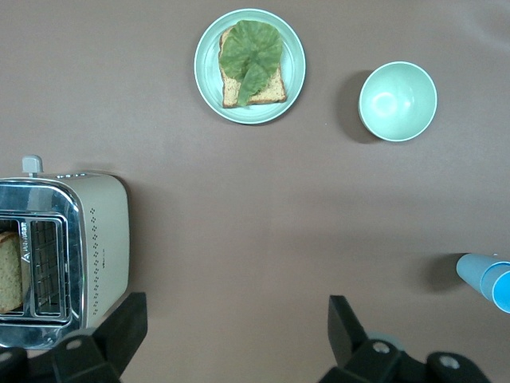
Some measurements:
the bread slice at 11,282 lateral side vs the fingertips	Left.
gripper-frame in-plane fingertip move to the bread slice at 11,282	Left by 33.7 cm and down by 8.5 cm.
